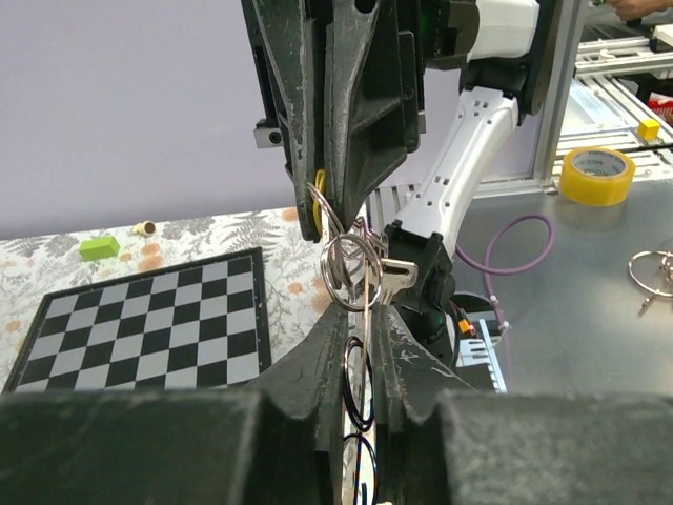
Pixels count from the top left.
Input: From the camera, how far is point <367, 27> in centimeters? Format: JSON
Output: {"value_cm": 15.2}
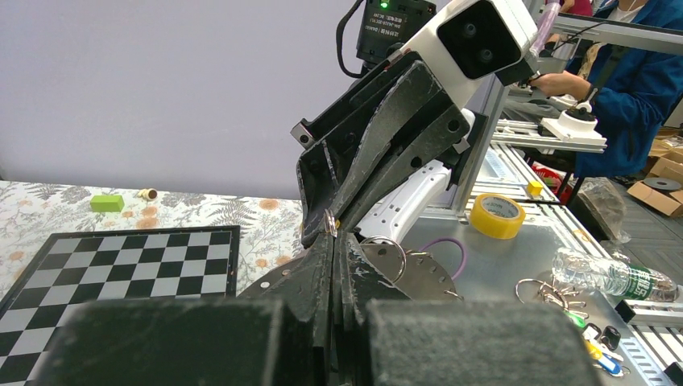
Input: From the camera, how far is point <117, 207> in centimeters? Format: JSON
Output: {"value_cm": 68.4}
